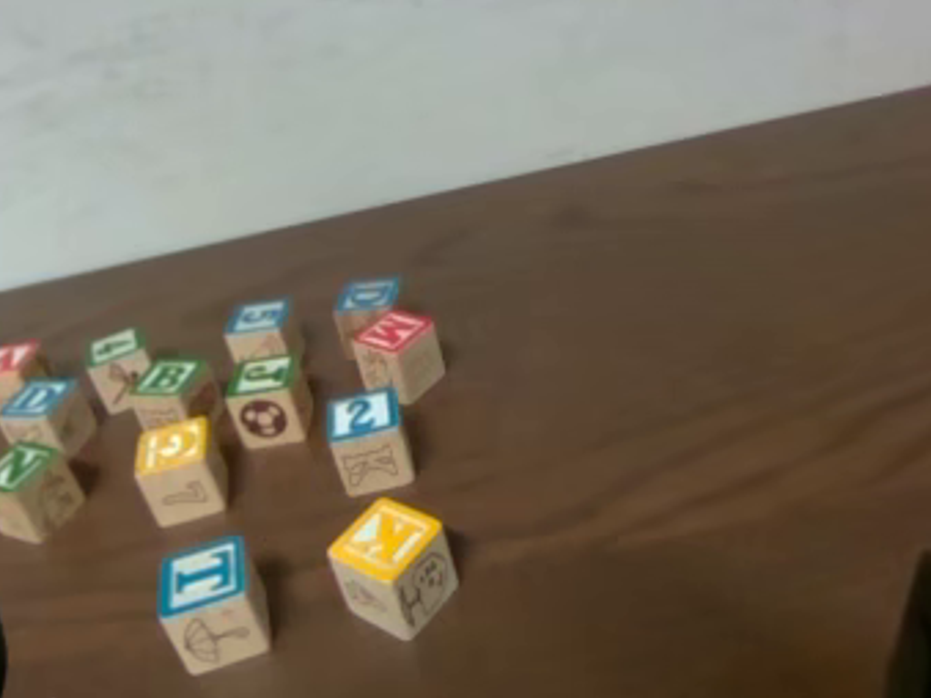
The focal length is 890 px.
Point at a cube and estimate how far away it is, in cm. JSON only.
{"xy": [391, 556], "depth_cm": 29.4}
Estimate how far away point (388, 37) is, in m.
0.568
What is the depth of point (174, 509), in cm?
37.3
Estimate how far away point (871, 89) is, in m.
0.616
